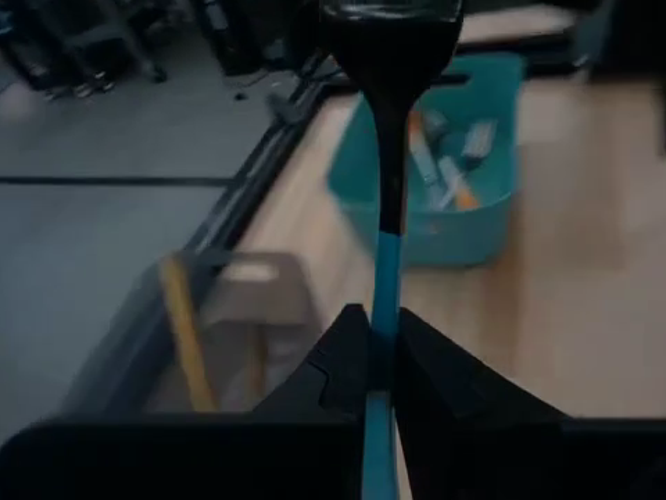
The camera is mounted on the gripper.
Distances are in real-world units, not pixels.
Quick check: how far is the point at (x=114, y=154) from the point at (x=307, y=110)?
2.549 metres
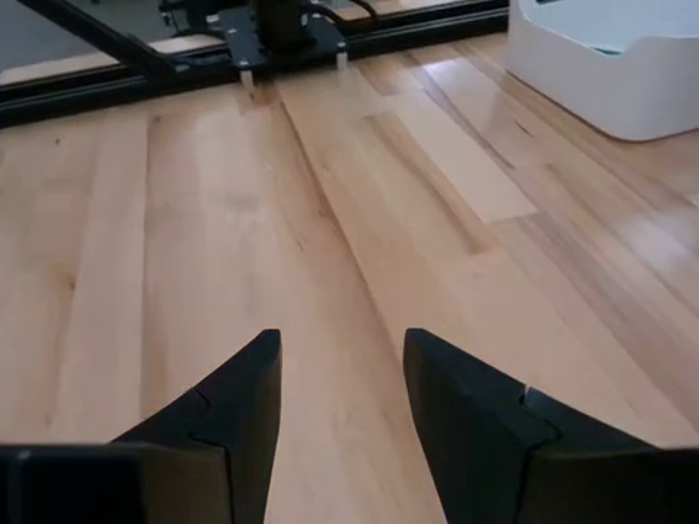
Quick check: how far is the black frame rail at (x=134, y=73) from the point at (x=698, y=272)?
0.526 metres
